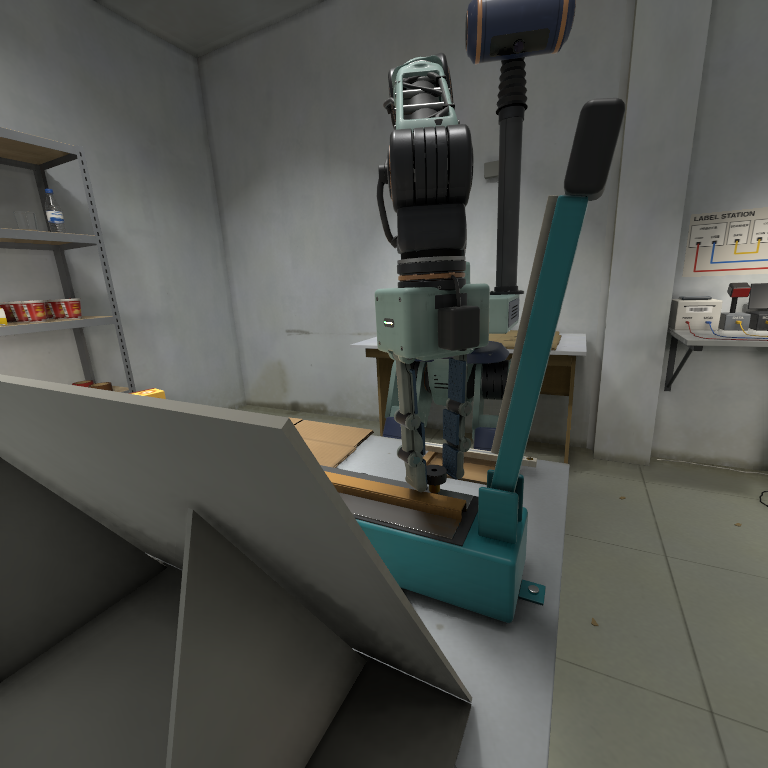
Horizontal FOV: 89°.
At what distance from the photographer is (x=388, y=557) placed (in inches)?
14.77

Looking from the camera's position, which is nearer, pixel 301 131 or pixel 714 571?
pixel 714 571

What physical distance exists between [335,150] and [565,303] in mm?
1843

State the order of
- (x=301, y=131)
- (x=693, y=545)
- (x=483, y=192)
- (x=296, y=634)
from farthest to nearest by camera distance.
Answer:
(x=301, y=131), (x=483, y=192), (x=693, y=545), (x=296, y=634)

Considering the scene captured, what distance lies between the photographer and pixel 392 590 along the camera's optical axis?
135 millimetres

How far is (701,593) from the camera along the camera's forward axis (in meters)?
1.290

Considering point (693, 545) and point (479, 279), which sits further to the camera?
point (479, 279)

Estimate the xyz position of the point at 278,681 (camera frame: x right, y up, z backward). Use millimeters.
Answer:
(-58, -163, -211)

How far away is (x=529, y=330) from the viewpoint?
0.981 ft

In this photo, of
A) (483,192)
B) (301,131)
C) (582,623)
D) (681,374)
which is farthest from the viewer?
(301,131)

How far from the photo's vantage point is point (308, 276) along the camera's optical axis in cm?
300.8

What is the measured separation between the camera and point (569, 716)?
0.950 metres

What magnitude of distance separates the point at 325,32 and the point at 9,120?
1882 millimetres

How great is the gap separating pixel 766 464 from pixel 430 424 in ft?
6.106

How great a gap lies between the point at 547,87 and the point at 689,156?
0.803 m

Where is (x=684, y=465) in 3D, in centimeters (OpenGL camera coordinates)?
(166.1, -45.1, -213.5)

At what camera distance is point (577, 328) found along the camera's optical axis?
2.264 meters

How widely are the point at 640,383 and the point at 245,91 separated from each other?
3.321 m

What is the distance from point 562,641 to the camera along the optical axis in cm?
114.5

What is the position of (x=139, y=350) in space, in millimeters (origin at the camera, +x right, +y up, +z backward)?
(-1734, 238, -2740)

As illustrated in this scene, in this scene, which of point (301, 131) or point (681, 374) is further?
point (301, 131)

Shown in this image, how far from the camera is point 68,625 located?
342 mm

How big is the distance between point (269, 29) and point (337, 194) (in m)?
1.191
